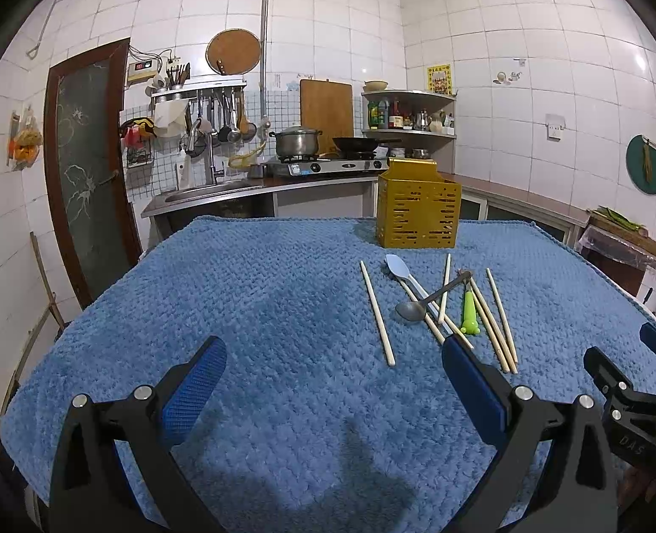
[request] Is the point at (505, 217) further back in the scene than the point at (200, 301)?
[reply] Yes.
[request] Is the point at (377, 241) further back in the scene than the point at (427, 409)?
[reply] Yes.
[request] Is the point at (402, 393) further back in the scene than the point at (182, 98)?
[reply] No.
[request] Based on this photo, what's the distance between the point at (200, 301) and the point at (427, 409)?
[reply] 29.8 centimeters.
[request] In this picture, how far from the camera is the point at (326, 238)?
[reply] 52.2 centimeters.
